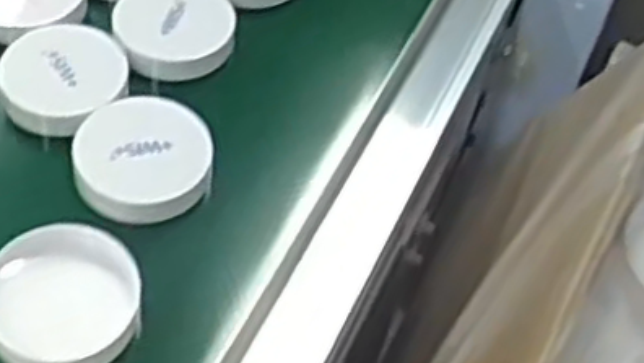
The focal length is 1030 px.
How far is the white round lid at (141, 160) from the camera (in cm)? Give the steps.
Edges: (71, 160), (214, 160)
Real size ≈ 8.0 cm
Size in pixels = 214 − 71 = 143 px
Depth = focal length × real size ÷ size in pixels = 1030 × 8.0 ÷ 143 = 57.6 cm
